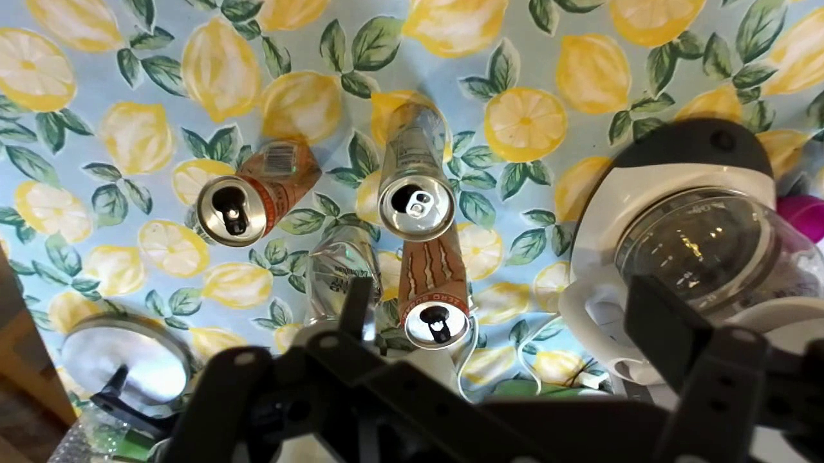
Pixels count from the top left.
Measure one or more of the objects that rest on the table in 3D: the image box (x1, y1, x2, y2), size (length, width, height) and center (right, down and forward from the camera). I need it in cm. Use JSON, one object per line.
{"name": "silver aluminum can", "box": [379, 103, 455, 242], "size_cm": [5.9, 5.0, 15.4], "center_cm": [0.4, -6.1, 38.8]}
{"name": "orange aluminum can", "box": [196, 141, 321, 247], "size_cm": [6.6, 4.8, 14.8], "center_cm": [-12.1, -5.2, 39.9]}

